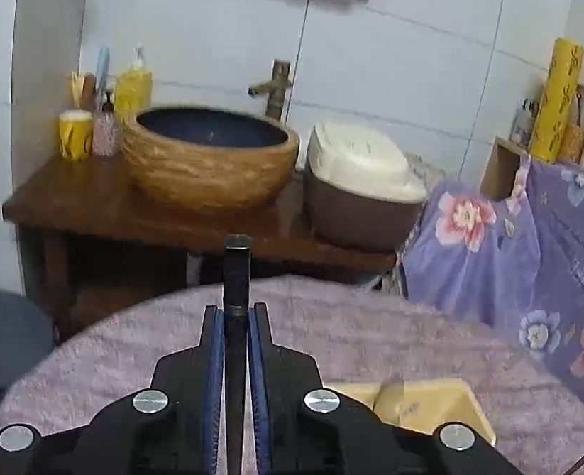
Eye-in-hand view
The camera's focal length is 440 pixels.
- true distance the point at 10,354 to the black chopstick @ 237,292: 82.4 cm
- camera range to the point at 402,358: 58.0 cm
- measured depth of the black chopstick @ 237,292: 11.9 cm
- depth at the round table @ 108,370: 44.6 cm
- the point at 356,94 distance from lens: 117.8 cm
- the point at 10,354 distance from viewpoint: 70.9 cm
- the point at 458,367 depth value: 57.7 cm
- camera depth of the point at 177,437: 7.4 cm
